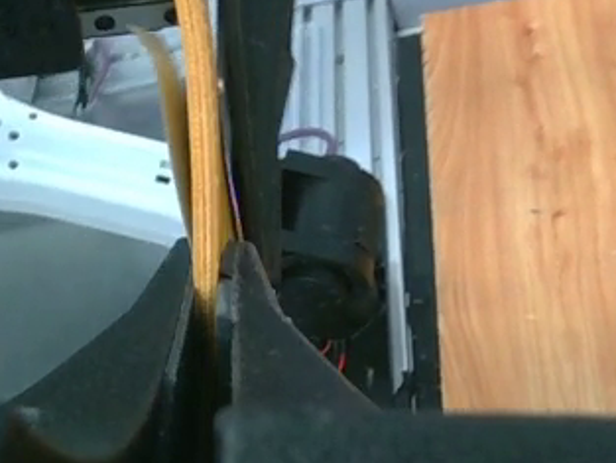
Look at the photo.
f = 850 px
Query: Which is nearer in depth, the point at x=591, y=393 or the point at x=367, y=14? Answer in a sentence.
Result: Weighing the point at x=591, y=393 against the point at x=367, y=14 for camera distance, the nearer is the point at x=591, y=393.
Query: In this picture, how far from the camera is the point at x=554, y=121? Answer in a sentence.
Result: The camera sees the point at x=554, y=121 at a depth of 25.5 inches.
Query: Which is farther out, the point at x=99, y=152 or the point at x=555, y=134? Answer in a sentence.
Result: Comparing how far the point at x=99, y=152 and the point at x=555, y=134 are from the camera, the farther is the point at x=555, y=134.
